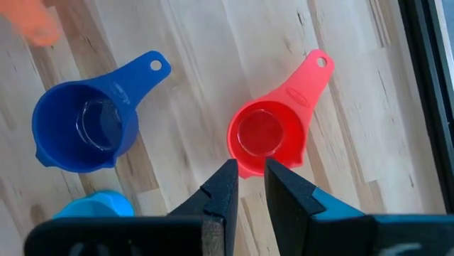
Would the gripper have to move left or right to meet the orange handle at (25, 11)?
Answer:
left
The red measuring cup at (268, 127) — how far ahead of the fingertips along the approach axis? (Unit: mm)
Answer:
151
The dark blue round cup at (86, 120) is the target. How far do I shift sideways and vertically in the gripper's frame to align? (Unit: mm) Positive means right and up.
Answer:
-175, -27
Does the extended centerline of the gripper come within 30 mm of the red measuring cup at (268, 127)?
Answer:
Nope
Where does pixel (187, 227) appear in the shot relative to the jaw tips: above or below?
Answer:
Below
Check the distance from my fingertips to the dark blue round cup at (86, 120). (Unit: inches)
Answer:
9.1
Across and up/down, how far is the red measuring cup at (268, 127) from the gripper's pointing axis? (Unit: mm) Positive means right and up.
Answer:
32, -36
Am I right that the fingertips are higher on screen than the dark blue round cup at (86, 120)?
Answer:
Nope
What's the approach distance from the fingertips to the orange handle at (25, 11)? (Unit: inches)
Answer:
7.3
